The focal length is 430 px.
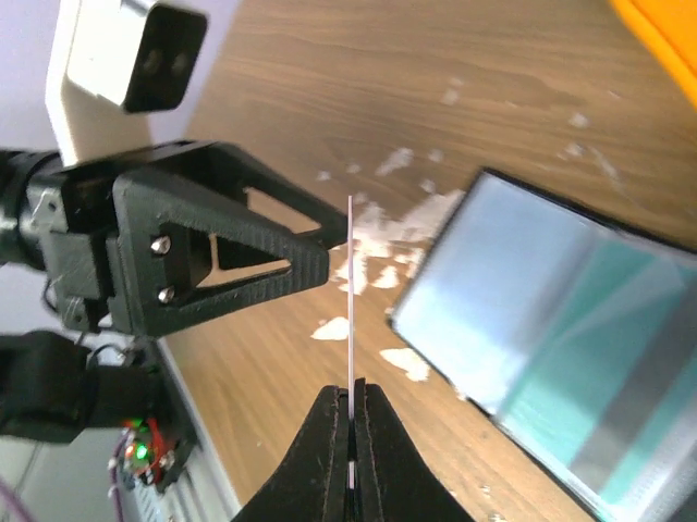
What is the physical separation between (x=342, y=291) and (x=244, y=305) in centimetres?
12.5

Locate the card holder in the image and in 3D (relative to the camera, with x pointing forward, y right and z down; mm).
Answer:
(566, 359), at (169, 86, 39)

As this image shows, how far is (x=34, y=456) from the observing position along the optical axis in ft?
2.429

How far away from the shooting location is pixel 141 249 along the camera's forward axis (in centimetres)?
15.3

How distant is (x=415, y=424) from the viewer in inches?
8.86

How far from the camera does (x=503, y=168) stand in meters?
0.225

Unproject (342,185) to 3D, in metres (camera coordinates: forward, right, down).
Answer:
(0.318, -0.006, -0.058)

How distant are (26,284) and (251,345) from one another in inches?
18.21

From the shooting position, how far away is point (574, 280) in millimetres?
178

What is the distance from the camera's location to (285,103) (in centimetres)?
41.0

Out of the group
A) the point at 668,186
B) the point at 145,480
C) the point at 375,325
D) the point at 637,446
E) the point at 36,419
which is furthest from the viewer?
the point at 145,480

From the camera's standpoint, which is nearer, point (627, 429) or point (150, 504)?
point (627, 429)

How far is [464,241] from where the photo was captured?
216 mm

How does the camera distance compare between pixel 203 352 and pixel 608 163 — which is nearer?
pixel 608 163

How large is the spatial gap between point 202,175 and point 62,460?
648mm

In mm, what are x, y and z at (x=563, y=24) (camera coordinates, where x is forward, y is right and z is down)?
(220, 112, -125)

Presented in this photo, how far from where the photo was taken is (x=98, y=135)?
0.573 ft

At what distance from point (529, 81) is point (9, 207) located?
0.841 feet
